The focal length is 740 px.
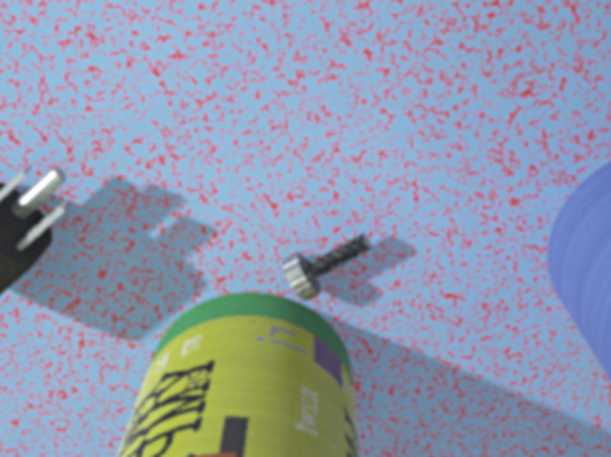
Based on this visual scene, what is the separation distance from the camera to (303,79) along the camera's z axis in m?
0.21

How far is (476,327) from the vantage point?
9.38 inches

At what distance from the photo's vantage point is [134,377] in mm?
247

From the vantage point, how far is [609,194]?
0.20 metres

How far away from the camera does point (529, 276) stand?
231mm

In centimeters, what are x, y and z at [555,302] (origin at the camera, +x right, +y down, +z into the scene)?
(8.1, 2.4, 23.4)

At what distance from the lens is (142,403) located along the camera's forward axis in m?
0.20

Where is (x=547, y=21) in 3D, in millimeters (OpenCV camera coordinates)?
(66, -57, 199)

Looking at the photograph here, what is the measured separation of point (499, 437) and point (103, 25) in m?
0.19

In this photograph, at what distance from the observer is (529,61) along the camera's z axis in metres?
0.20

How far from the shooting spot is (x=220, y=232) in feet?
0.74

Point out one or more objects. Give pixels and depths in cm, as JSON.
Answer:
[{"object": "bolt", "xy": [309, 270], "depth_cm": 22.0}]
